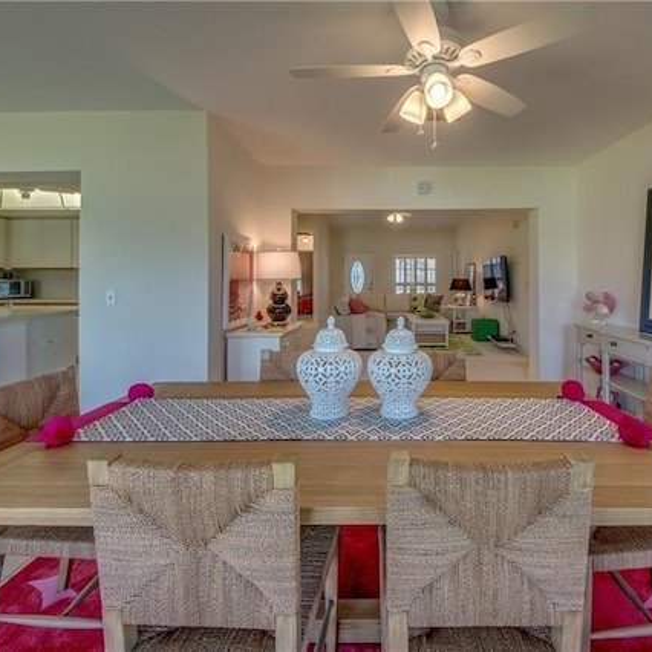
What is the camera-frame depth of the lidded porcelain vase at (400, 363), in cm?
157.1
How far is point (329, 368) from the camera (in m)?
1.573
